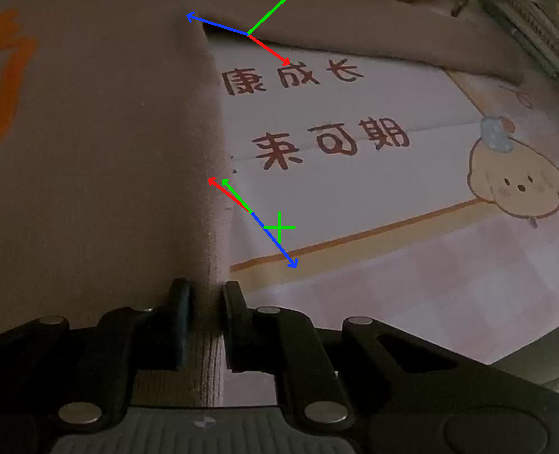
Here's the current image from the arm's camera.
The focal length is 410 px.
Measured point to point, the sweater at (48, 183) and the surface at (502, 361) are 226 millimetres apart.
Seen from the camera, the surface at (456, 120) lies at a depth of 263 millimetres.
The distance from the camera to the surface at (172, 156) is 179 millimetres.
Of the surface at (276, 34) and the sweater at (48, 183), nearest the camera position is the sweater at (48, 183).
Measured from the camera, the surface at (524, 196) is 235 millimetres away.
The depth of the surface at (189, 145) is 183 millimetres.
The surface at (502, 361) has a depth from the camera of 173 millimetres.
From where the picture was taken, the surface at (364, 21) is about 309 millimetres away.
